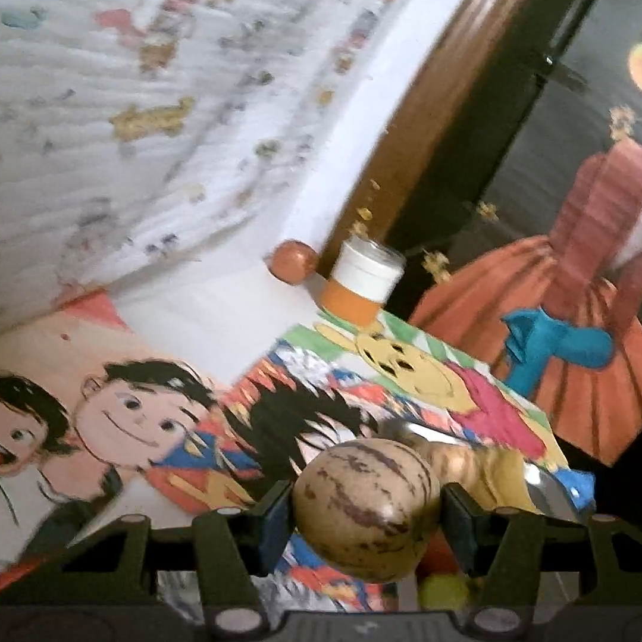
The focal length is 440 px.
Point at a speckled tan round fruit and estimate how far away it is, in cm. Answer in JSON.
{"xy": [365, 500], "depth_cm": 13.0}
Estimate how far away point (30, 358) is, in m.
0.216
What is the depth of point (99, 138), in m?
0.177
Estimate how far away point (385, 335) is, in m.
0.602
